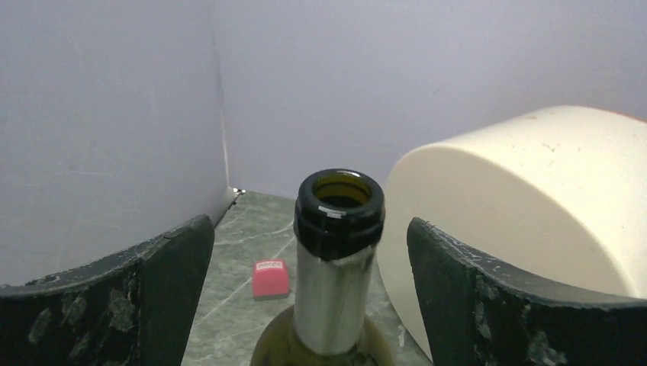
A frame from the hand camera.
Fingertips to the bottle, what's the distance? The gap is 47 millimetres.
